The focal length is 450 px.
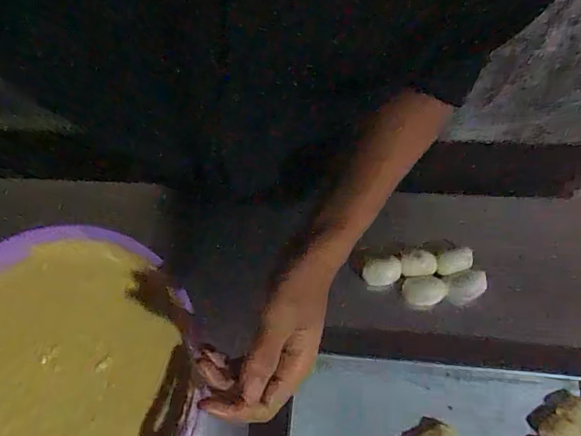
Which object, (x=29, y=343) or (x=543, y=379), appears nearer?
(x=29, y=343)

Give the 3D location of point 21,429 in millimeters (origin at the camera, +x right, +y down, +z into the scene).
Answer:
(-250, 197, 406)

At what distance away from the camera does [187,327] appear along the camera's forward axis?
42.8 centimetres

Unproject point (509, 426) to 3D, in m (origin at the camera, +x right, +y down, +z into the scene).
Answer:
(0.230, 0.220, 0.476)

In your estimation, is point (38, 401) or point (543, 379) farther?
point (543, 379)

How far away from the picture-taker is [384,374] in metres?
0.54

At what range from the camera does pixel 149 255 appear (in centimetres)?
43.7

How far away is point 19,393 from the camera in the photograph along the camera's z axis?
0.42 m

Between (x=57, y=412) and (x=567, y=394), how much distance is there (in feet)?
1.69

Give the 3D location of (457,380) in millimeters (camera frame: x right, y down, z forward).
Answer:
(183, 178, 496)

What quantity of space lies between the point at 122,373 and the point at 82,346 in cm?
5.2

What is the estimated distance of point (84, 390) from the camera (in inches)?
16.54

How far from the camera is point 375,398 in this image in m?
0.53

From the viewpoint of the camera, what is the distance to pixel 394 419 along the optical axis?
19.93 inches

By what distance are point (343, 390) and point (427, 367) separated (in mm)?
108

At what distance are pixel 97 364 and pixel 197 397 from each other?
0.11 metres

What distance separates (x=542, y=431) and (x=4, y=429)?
0.53 meters

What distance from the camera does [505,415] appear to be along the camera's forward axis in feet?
1.58

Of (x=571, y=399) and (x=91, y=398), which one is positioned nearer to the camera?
(x=91, y=398)

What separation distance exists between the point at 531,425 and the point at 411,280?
189 mm

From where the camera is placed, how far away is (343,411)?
0.54 metres
